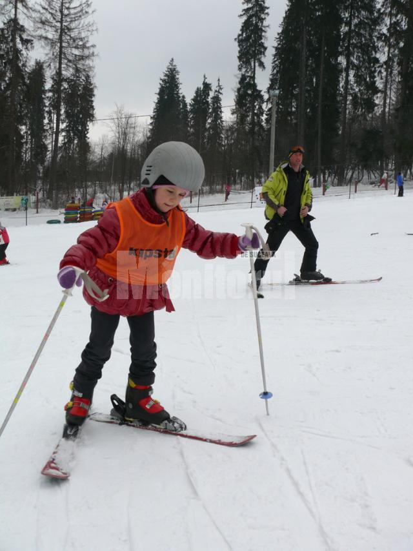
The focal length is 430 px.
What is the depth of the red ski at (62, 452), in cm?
218.2
